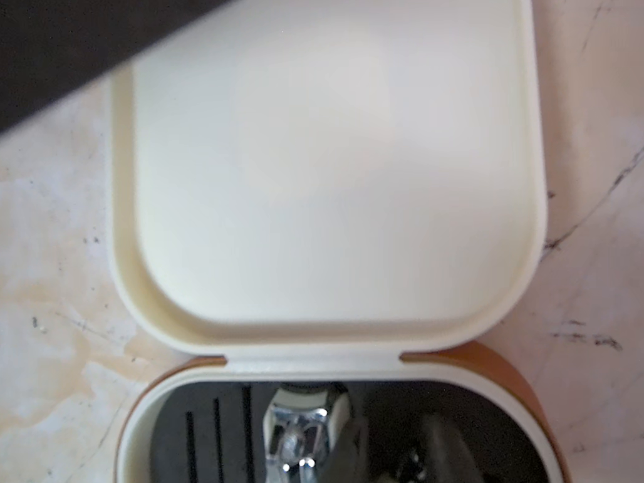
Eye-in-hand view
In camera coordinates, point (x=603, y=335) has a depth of 3.7 inches.
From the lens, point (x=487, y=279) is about 3.9 inches away.
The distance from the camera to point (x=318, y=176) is 4.2 inches.
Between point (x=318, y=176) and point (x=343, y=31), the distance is 1.3 inches.
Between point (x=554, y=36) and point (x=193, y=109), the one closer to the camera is point (x=554, y=36).
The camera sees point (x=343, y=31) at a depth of 4.0 inches.
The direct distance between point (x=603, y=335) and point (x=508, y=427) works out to 1.3 inches.
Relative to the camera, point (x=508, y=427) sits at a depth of 3.4 inches.
